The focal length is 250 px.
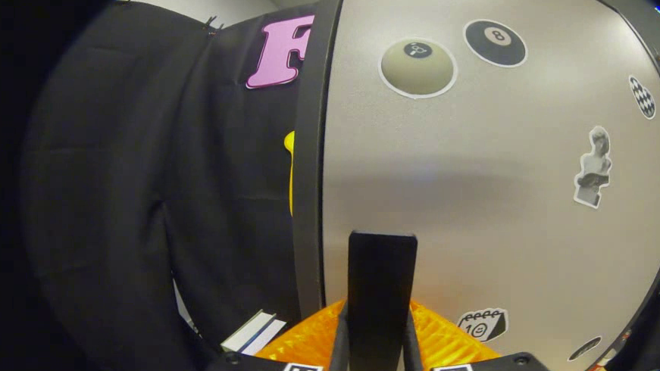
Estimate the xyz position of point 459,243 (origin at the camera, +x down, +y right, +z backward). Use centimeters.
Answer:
(3.8, 7.2, -12.3)

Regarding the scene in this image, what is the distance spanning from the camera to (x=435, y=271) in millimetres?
128

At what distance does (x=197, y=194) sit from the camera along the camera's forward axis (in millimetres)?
764

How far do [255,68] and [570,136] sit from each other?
85.7 cm

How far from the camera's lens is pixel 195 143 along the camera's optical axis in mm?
776

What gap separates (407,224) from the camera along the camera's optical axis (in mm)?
131

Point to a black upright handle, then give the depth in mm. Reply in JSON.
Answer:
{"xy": [381, 269], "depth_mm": 104}

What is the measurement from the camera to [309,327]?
0.10m

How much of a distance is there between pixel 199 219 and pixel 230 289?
0.927ft

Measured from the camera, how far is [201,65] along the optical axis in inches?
32.22

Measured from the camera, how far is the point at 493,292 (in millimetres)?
118

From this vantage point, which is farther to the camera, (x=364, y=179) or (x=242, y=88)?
(x=242, y=88)

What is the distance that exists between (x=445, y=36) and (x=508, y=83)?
53 mm

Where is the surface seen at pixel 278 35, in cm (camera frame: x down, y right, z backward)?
(-59.7, -21.5, -70.5)

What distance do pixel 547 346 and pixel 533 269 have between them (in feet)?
0.36

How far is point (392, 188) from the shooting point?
13.2cm

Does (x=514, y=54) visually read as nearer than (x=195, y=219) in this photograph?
Yes

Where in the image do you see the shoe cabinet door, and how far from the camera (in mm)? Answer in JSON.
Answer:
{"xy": [498, 209], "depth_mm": 116}
